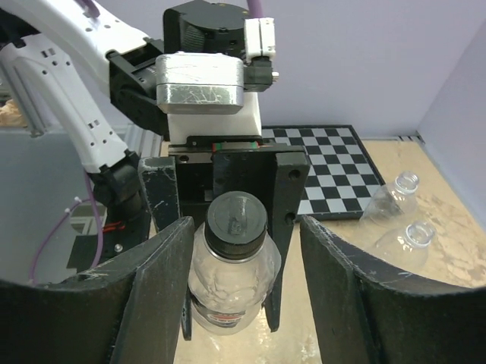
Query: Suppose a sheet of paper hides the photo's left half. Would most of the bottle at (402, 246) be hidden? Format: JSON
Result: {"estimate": "no"}
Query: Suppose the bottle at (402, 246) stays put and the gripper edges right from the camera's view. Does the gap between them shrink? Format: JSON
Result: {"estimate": "yes"}
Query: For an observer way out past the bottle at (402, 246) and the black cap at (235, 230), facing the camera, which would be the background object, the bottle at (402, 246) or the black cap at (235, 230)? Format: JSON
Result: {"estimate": "the black cap"}
